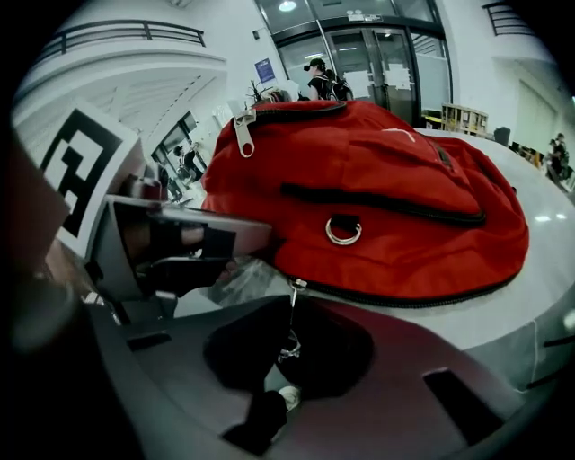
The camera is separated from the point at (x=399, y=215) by 10.4 centimetres.
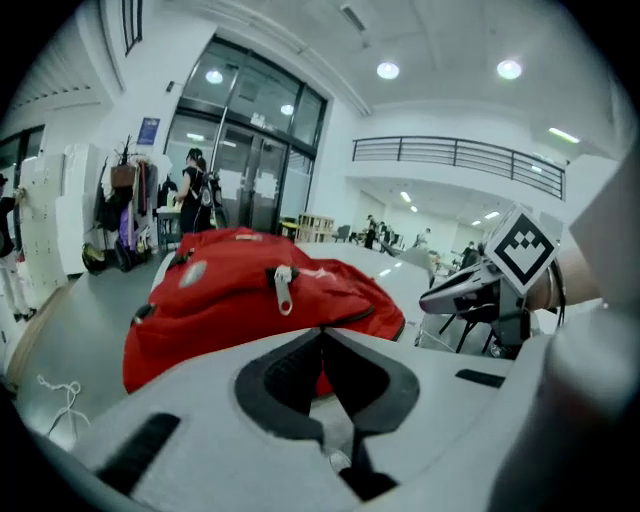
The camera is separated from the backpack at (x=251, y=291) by 11.4 centimetres.
